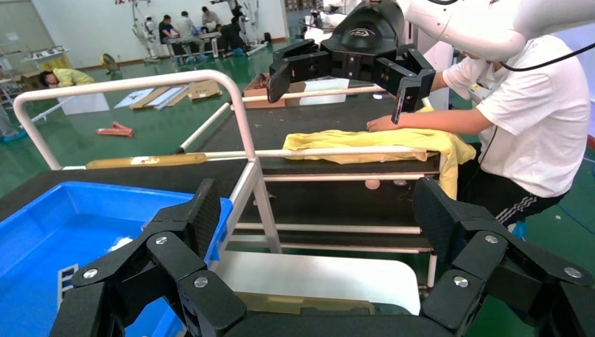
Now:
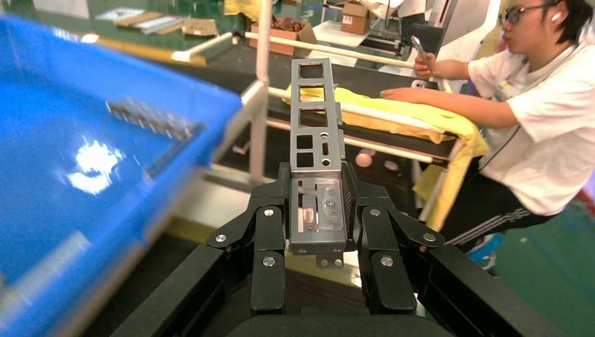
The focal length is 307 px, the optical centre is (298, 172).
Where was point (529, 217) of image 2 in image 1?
[538, 203]
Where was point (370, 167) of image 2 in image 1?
[380, 188]
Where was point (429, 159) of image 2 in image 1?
[422, 176]
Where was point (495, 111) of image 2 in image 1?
[468, 119]
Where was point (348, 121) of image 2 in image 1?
[341, 161]
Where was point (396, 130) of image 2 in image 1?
[384, 159]
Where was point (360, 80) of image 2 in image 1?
[348, 114]
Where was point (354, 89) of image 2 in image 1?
[343, 127]
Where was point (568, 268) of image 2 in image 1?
out of view
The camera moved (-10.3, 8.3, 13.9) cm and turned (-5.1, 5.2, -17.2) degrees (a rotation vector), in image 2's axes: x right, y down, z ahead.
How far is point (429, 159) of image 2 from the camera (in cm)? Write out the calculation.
In image 1: (422, 176)
Lens distortion: small
Corrected for the turn = (422, 176) rotated by (5.1, -5.2, 17.2) degrees = (388, 181)
Shift in x = 388 − 429 = -41 px
Pixels from centre = 388 − 298 = 90 px
Depth = (focal length × move right − pixels from centre × move ahead) ÷ shift = (307 × (-10.3) − 90 × 13.9) ÷ (-41) = (-3162.1 − 1251) ÷ (-41) = -4413.1 ÷ (-41) = 107.6 cm
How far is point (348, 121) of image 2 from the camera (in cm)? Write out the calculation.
In image 1: (341, 161)
Lens distortion: small
Corrected for the turn = (341, 161) rotated by (5.1, -5.2, 17.2) degrees = (319, 143)
Shift in x = 319 − 348 = -29 px
Pixels from centre = 319 − 298 = 21 px
Depth = (focal length × move right − pixels from centre × move ahead) ÷ shift = (307 × (-10.3) − 21 × 13.9) ÷ (-29) = (-3162.1 − 291.9) ÷ (-29) = -3454 ÷ (-29) = 119.1 cm
